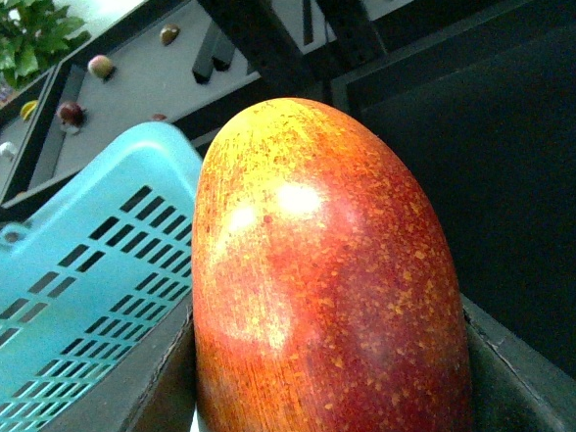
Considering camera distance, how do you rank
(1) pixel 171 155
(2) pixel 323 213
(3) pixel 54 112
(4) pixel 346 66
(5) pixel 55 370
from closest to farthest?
1. (2) pixel 323 213
2. (1) pixel 171 155
3. (5) pixel 55 370
4. (4) pixel 346 66
5. (3) pixel 54 112

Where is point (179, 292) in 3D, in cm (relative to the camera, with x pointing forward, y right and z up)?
(38.2, -10.6, -7.5)

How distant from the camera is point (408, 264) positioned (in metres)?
0.070

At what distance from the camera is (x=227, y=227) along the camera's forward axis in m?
0.074

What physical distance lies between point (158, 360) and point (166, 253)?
0.275 m

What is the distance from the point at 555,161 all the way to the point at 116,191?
19.85 inches

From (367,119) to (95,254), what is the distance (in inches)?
20.15

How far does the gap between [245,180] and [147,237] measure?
256 mm

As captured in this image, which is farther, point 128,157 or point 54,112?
point 54,112

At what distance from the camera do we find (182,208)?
0.966 ft

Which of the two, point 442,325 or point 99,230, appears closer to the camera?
point 442,325

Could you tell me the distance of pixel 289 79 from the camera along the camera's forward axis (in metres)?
0.696

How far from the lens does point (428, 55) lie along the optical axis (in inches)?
23.93

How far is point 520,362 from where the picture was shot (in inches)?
2.70

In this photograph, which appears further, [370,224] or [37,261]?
[37,261]

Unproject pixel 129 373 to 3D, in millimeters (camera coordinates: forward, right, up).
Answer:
(67, -27, -27)

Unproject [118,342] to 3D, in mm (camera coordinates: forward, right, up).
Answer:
(373, -162, -121)

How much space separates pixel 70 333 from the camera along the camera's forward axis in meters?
0.330

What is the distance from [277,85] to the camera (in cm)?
71.0

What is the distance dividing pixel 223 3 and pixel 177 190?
41.3 centimetres

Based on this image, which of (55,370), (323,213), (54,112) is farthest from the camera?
(54,112)

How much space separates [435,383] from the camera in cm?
6.7

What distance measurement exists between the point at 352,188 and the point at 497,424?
53 mm
